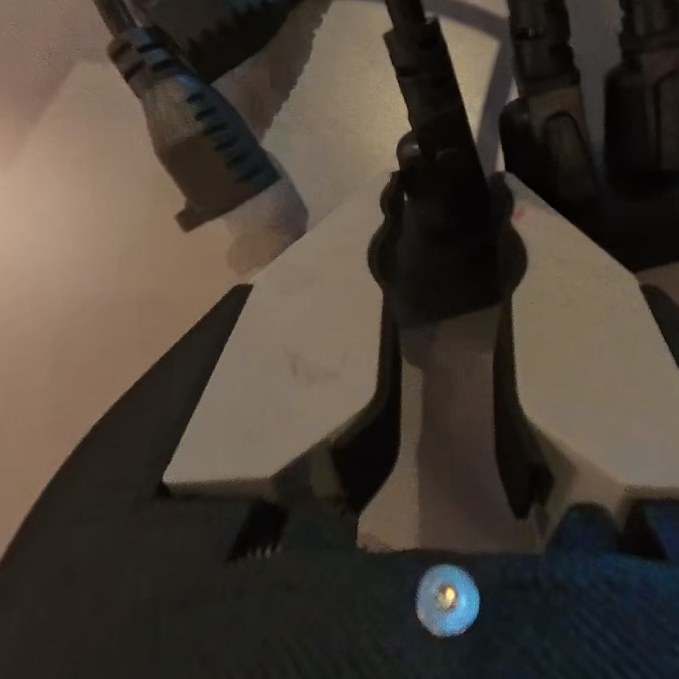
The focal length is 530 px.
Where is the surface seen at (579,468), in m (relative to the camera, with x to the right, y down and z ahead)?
(0.030, 0.016, 0.065)

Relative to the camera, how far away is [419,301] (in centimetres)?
14.9

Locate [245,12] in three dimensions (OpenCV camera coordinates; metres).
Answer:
(-0.033, -0.114, 0.177)

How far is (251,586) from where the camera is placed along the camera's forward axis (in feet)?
0.195

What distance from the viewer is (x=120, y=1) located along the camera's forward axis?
16.8cm

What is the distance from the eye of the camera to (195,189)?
0.176 m

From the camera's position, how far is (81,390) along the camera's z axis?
0.758 feet

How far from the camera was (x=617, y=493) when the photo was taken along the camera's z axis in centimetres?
6.2

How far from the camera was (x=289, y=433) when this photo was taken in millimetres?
76

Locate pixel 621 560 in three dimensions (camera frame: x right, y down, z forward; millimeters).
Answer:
(28, 22, 54)

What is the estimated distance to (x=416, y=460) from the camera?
0.186 metres

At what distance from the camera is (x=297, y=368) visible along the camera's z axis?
84 mm
